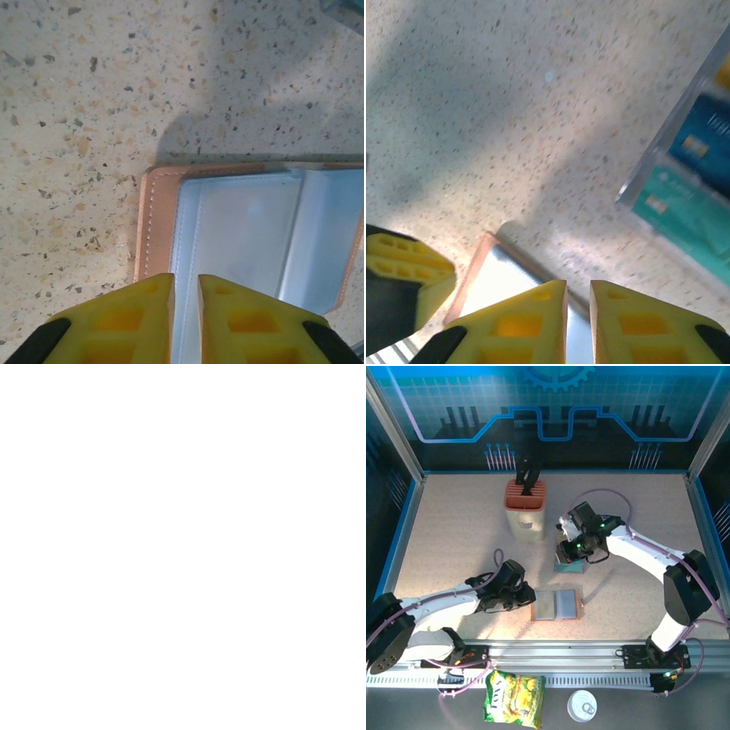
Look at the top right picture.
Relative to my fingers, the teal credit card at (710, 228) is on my right.
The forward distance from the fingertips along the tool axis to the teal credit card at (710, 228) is 1.9 inches.
